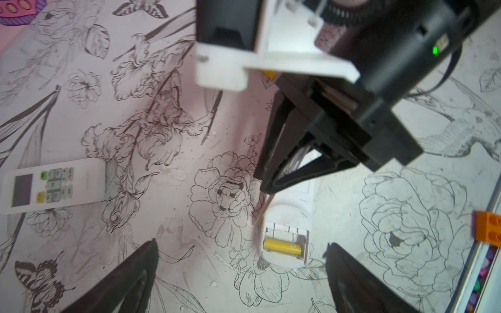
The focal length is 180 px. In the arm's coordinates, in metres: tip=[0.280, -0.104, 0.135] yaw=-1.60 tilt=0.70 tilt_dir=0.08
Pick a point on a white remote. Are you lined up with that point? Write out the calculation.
White remote: pixel (65, 184)
Going straight down, the gripper lands at: (248, 222)
Error right in the image ≈ -0.233 m
Error up in the image ≈ 0.044 m
Image right, in the arm's axes = (cos(yaw), sin(yaw)) = (cos(-1.60), sin(-1.60)) = (-0.029, -1.000)
Image up, in the arm's axes = (-sin(yaw), cos(yaw)) = (1.000, -0.029)
Move = error right × image right + error up × image up = -0.233 × (-0.029, -1.000) + 0.044 × (1.000, -0.029) = (0.051, 0.232) m
New position = tip + move = (0.280, -0.104) + (0.051, 0.232) = (0.331, 0.128) m
Length of the move = √(0.051² + 0.232²) = 0.238 m
Lined up (within 0.02 m)? 0.238 ≥ 0.02, so no
